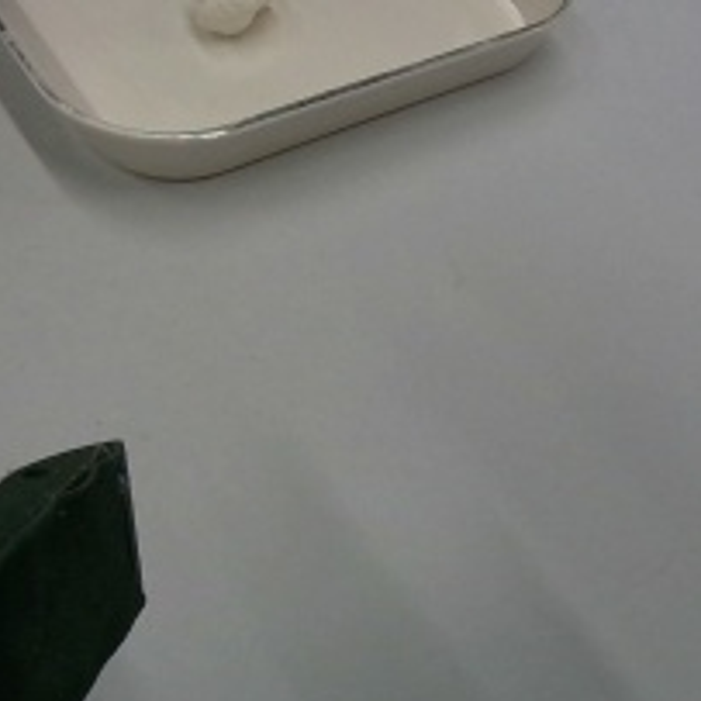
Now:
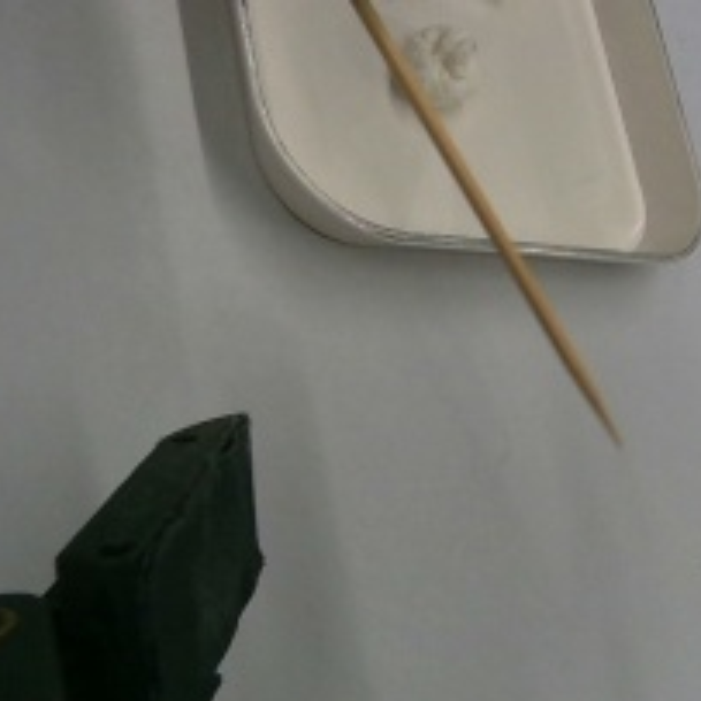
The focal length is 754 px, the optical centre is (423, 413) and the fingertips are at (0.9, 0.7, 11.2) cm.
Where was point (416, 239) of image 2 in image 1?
[246, 123]
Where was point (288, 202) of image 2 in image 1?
[125, 164]
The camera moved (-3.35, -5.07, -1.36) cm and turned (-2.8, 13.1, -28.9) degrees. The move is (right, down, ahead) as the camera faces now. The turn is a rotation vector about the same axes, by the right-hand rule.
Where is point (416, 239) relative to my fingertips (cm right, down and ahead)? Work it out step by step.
In image 1: (246, 123)
Lens distortion: small
Corrected for the turn = (246, 123) rotated by (2.8, -13.1, 28.9) degrees = (245, -36)
Parallax in y = -36 − 239 = -275 px
Pixels from centre = -36 − 413 = -449 px
Depth = (focal length × move down − pixels from centre × move ahead) / parallax = (754 × (-5.07) − (-449) × (-1.36)) / (-275) = (-3822.78 − 610.64) / (-275) = -4433.42 / (-275) = 16.1 cm
Right of the camera = (x − centre x) × depth / focal length = (416 − 423) × 16.1 / 754 = -0.1 cm
Down from the camera = (y − centre y) × depth / focal length = (239 − 413) × 16.1 / 754 = -3.7 cm
From the fingertips = (right, down, depth) − fingertips = (-0.1, -3.7, 16.1) − (0.9, 0.7, 11.2) = (-1.0, -4.4, 4.9) cm
Is that point where the fingertips would close? no
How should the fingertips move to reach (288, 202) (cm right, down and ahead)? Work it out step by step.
In image 1: (125, 164)
Lens distortion: small
Corrected for the turn = (125, 164) rotated by (2.8, -13.1, 28.9) degrees = (99, -79)
Parallax in y = -79 − 202 = -281 px
Pixels from centre = -79 − 413 = -492 px
Depth = (focal length × move down − pixels from centre × move ahead) / parallax = (754 × (-5.07) − (-492) × (-1.36)) / (-281) = (-3822.78 − 669.12) / (-281) = -4491.9 / (-281) = 16.0 cm
Right of the camera = (x − centre x) × depth / focal length = (288 − 423) × 16.0 / 754 = -2.9 cm
Down from the camera = (y − centre y) × depth / focal length = (202 − 413) × 16.0 / 754 = -4.5 cm
From the fingertips = (right, down, depth) − fingertips = (-2.9, -4.5, 16.0) − (0.9, 0.7, 11.2) = (-3.8, -5.2, 4.8) cm
Is that point where the fingertips would close? no
